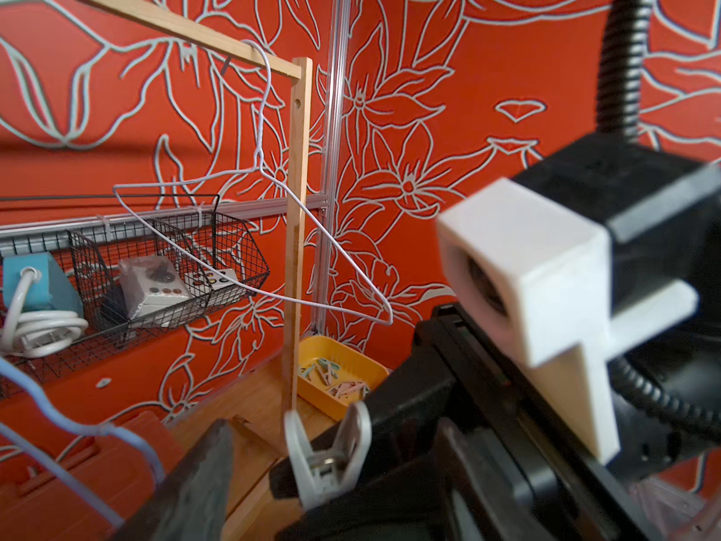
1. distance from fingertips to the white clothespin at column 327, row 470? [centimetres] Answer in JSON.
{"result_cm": 2.4}
